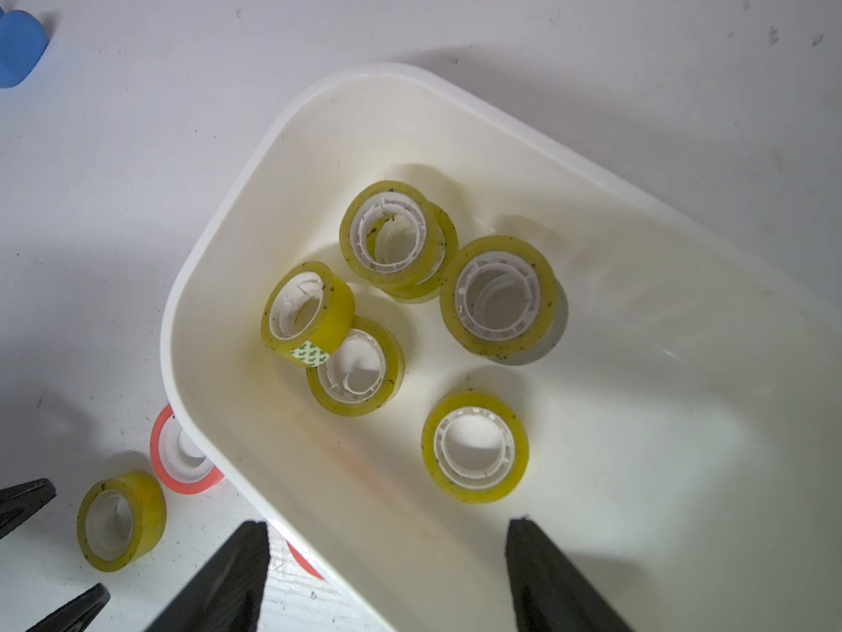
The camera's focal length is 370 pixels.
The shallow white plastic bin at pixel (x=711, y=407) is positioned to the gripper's right.
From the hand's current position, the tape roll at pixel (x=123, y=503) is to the left.
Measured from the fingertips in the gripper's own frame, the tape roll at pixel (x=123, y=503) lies 0.164 m to the left, 0.108 m down and 0.097 m forward.
